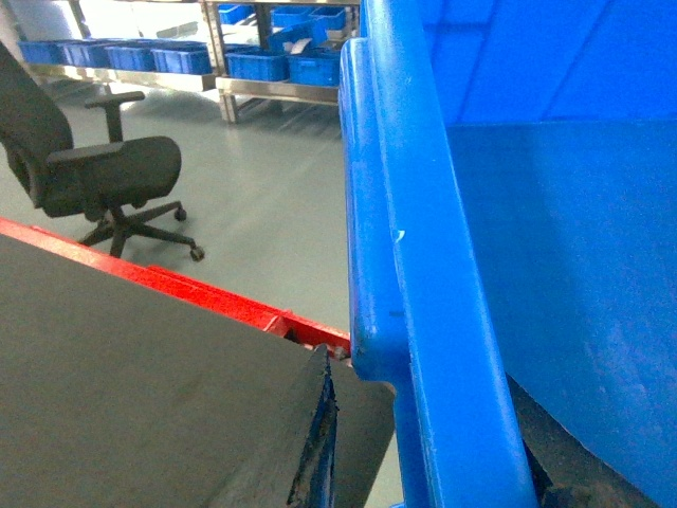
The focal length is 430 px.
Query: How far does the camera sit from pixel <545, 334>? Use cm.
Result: 24.1 cm
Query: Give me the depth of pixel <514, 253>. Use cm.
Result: 26.3 cm
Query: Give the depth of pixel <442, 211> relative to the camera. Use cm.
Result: 8.4 cm
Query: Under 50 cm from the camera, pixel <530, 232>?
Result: Yes
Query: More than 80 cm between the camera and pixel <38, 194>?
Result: Yes
